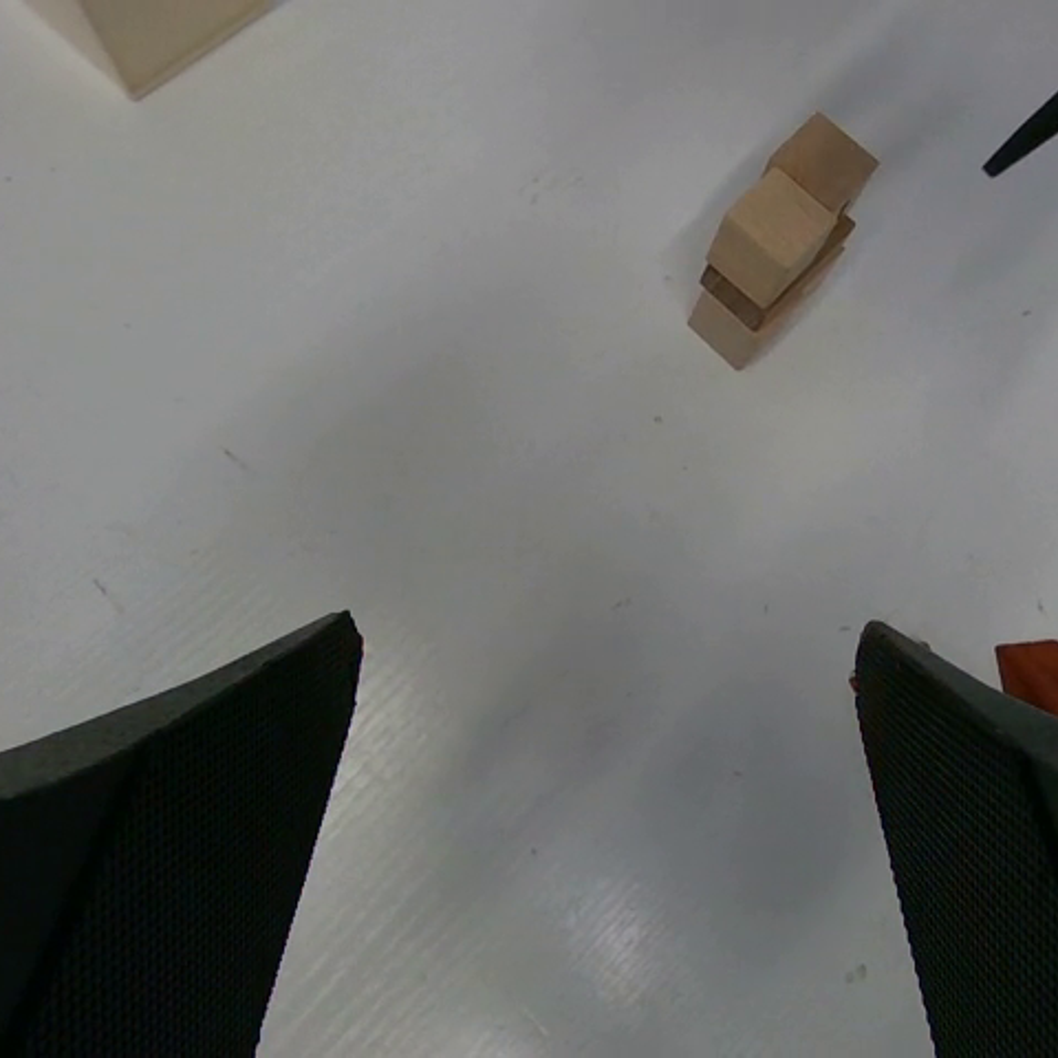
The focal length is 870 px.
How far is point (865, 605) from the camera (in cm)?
34.8
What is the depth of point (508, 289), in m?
0.355
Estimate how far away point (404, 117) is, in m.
0.366
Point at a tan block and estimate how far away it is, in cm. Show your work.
Pixel: (774, 232)
Endpoints: (732, 280), (805, 195)
Apparent span = √((805 - 732)² + (280 - 195)²) = 112 px
Physical span ≈ 3.8 cm
Distance = focal length · physical span / apparent span = 870 · 3.8 / 112 = 29.5 cm
